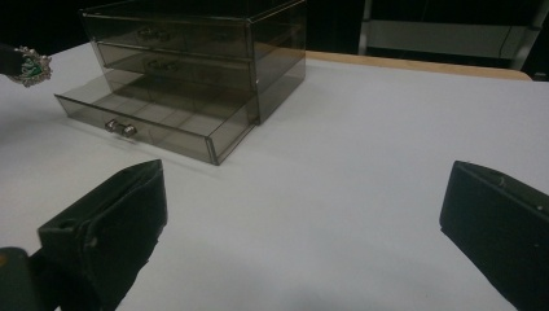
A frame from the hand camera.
> Determine whether point (522, 62) is positioned farther from the camera than point (326, 39).
No
> I want to know how far point (372, 16) is from point (522, 62).
Approximately 77.8 cm
> I'm wondering how far point (198, 87) is from point (253, 57).
Approximately 8.1 cm
